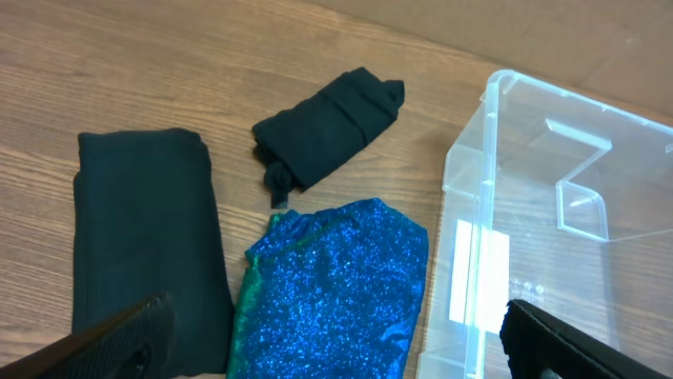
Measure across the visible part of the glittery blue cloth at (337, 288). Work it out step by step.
Actual size ≈ 17.5 cm
Opposite edges: (242, 288), (423, 288)
Size in the image = 423 − 242 = 181 px
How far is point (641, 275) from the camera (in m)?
0.452
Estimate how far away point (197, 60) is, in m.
0.468
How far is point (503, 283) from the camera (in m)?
0.415
